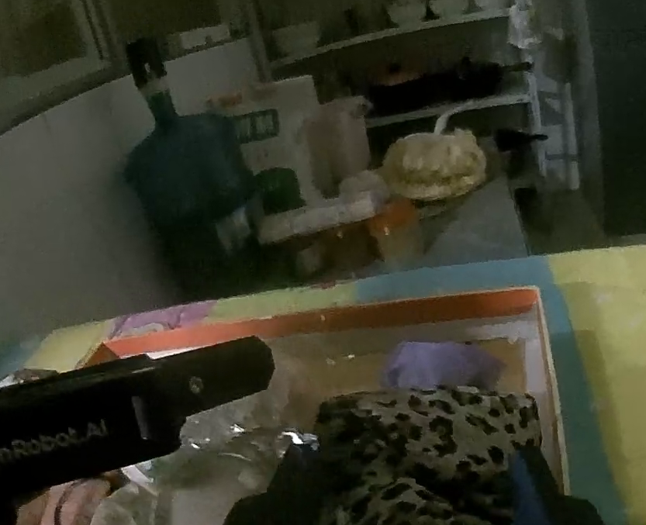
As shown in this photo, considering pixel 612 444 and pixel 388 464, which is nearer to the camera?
pixel 388 464

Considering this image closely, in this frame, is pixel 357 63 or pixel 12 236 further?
pixel 357 63

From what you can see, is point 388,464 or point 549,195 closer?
point 388,464

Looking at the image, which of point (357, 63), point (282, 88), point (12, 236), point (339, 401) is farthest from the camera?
point (357, 63)

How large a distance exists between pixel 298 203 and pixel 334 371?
3.448ft

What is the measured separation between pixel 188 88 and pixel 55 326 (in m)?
0.827

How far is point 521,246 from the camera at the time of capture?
0.845 meters

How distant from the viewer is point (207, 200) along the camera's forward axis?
996 millimetres

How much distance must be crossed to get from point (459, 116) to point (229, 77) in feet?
3.008

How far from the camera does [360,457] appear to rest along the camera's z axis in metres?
0.124

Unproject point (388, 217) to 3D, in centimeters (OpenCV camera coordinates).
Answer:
(12.4, -8.8, 92.0)

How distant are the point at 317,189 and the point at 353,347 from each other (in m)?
1.110

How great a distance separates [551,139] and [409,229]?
1.345 metres

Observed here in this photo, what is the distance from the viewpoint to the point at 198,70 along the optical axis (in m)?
1.391

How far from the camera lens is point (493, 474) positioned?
0.118 metres

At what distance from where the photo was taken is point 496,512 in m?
0.104

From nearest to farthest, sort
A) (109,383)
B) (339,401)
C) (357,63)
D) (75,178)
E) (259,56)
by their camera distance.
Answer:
1. (109,383)
2. (339,401)
3. (75,178)
4. (259,56)
5. (357,63)

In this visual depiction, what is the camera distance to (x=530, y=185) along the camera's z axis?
70.70 inches

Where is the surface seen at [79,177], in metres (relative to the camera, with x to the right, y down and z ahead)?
(-0.508, -0.186, 0.891)

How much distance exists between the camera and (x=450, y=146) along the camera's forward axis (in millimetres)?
1092

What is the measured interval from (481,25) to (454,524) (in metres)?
2.065

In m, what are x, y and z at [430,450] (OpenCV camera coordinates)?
(0.029, 0.053, 0.125)

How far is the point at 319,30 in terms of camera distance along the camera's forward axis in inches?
70.71
